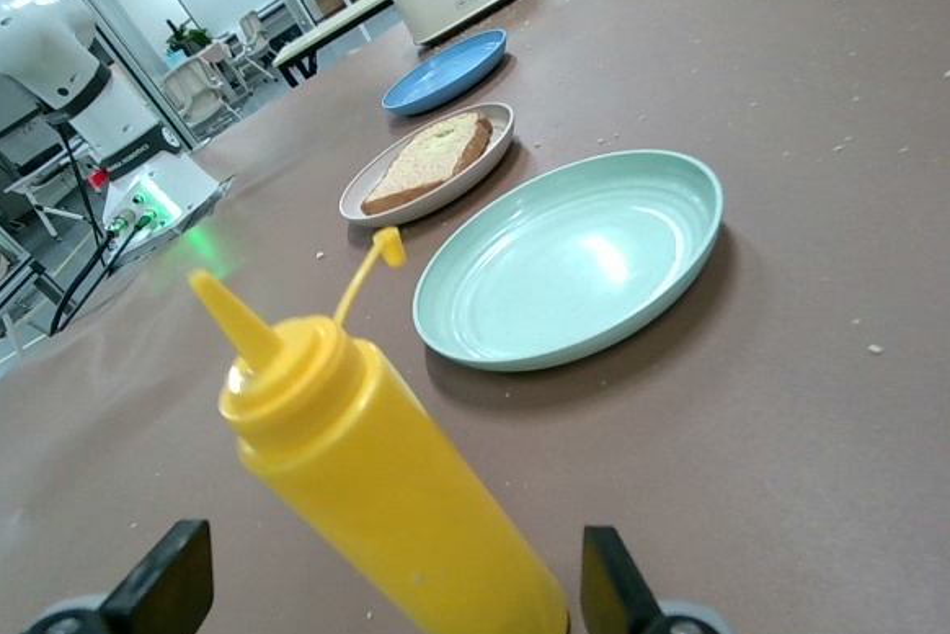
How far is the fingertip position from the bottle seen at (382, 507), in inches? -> Estimated at 0.4 in.
